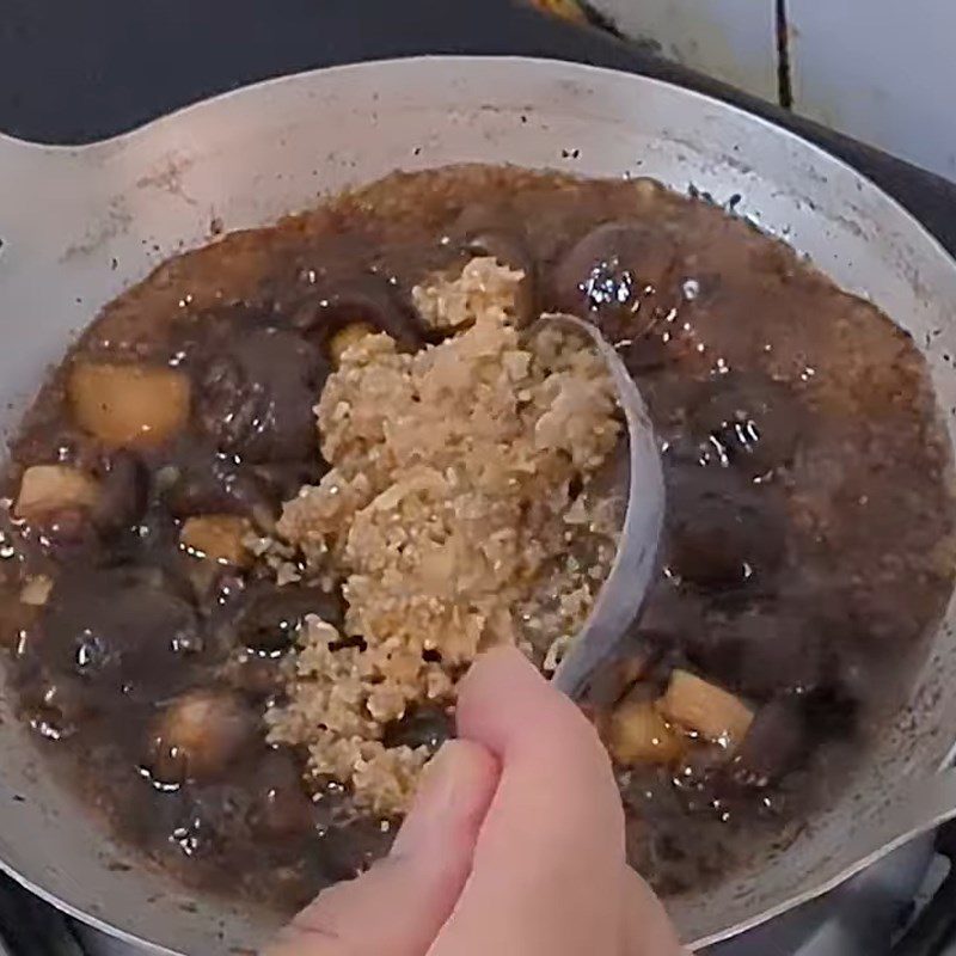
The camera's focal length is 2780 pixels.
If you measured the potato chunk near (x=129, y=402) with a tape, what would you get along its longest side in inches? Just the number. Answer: 1.2
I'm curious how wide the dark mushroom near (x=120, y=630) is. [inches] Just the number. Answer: 1.5
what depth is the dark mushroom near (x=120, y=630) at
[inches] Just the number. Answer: 25.7
